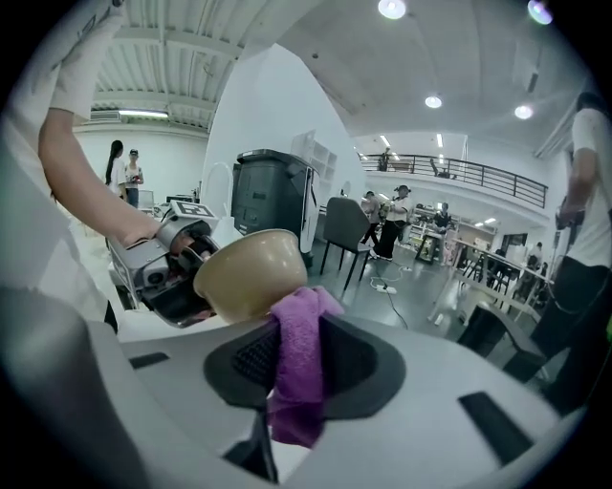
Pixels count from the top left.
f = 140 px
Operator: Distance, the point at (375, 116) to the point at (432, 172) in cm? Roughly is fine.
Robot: ~286 cm
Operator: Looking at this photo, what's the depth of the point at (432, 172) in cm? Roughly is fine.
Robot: ~350 cm
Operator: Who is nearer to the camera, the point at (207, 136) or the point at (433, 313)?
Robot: The point at (433, 313)
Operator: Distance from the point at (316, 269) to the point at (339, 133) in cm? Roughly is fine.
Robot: ~283 cm
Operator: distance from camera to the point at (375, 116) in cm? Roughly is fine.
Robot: ~402 cm
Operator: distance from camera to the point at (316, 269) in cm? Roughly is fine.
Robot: ~154 cm
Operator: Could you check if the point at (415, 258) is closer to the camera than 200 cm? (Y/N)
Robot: N
